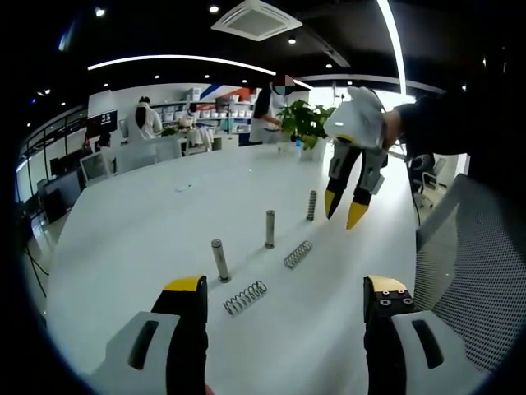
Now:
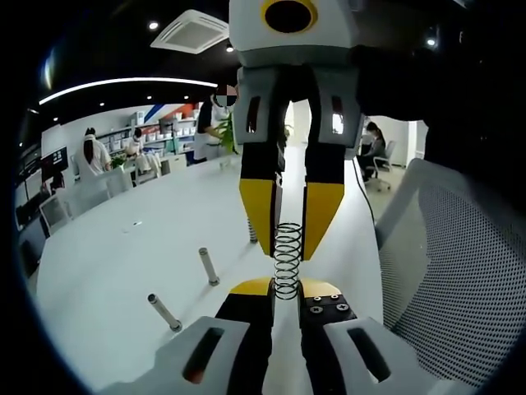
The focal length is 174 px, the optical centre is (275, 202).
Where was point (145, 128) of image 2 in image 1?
[201, 105]
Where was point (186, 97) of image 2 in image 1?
[244, 81]
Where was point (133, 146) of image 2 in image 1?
[187, 119]
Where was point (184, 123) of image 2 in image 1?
[240, 106]
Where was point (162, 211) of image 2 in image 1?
[218, 179]
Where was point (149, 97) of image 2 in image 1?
[206, 76]
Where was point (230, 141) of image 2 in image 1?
[290, 129]
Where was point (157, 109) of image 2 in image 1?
[214, 89]
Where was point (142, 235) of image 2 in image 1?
[197, 197]
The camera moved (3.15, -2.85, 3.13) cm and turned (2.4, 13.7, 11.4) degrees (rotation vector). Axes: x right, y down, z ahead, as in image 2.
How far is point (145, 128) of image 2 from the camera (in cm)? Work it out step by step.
Match in image 1: (201, 105)
Lens distortion: too large to triangulate
Depth by eye ~ 263.8 cm
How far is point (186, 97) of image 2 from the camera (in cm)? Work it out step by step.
Match in image 1: (244, 81)
Lens distortion: too large to triangulate
Depth by eye ~ 340.8 cm
